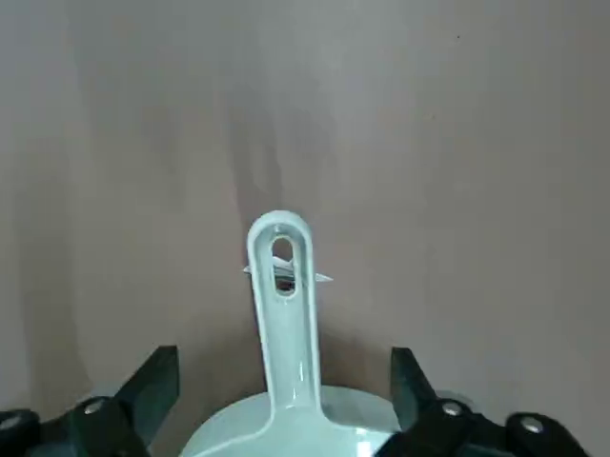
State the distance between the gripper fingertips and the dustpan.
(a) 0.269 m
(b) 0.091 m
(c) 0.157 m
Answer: b
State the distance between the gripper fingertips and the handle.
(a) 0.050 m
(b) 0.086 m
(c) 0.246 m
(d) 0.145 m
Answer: a
